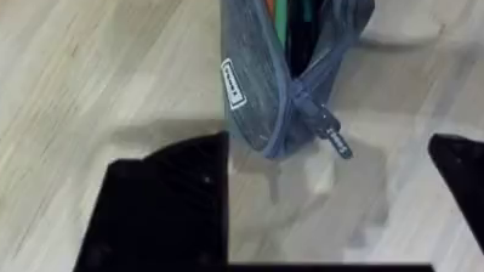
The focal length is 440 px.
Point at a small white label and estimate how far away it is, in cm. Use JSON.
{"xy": [238, 100], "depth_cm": 33.3}
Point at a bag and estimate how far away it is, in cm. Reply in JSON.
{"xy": [278, 115], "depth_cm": 29.8}
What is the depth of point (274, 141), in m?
0.317
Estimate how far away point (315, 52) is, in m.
0.334
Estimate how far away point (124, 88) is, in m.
0.380
